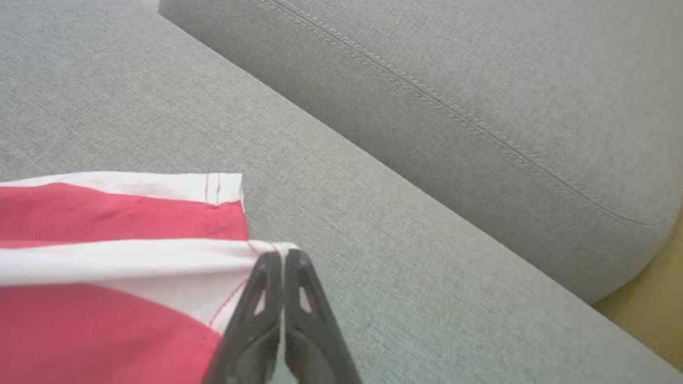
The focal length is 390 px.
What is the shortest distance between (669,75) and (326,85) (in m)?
0.372

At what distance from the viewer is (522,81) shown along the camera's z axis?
1.249 feet

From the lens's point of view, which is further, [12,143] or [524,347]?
[524,347]

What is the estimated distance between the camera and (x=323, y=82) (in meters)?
0.376

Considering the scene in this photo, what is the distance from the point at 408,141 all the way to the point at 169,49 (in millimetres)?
215

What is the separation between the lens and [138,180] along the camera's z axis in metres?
0.190

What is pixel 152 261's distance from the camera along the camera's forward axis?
155 millimetres

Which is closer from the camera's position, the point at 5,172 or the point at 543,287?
the point at 5,172

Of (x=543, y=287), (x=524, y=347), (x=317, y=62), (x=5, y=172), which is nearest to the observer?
(x=5, y=172)

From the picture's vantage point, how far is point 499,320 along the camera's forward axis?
0.221 metres

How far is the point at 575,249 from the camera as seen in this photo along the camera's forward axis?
37.5 cm

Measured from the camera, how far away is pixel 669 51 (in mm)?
501

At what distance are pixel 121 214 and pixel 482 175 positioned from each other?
29.8 centimetres

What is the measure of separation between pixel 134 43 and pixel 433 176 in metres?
0.267

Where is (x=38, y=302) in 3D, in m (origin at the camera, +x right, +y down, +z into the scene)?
(-0.128, 0.046, 0.144)

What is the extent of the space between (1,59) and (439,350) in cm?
29.6

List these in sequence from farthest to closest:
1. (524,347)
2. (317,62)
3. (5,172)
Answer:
(317,62) → (524,347) → (5,172)

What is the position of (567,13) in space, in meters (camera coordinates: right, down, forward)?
(0.225, -0.180, 0.449)

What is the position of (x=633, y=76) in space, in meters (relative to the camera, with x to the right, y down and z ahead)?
(0.283, -0.112, 0.437)

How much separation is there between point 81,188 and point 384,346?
167 millimetres

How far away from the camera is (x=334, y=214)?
22.3 centimetres

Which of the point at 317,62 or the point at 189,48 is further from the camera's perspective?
the point at 317,62

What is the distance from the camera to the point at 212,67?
265 mm
